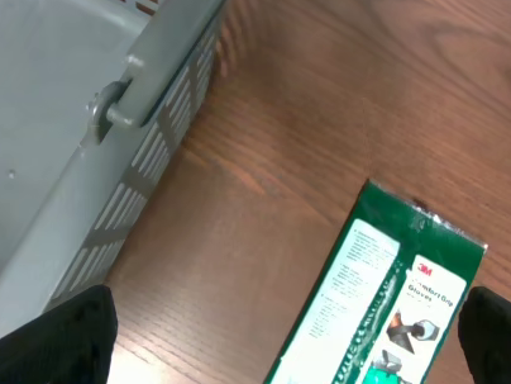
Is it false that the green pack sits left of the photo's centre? yes
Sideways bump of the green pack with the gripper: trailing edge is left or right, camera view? left
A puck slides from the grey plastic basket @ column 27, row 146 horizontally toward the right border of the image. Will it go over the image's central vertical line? yes
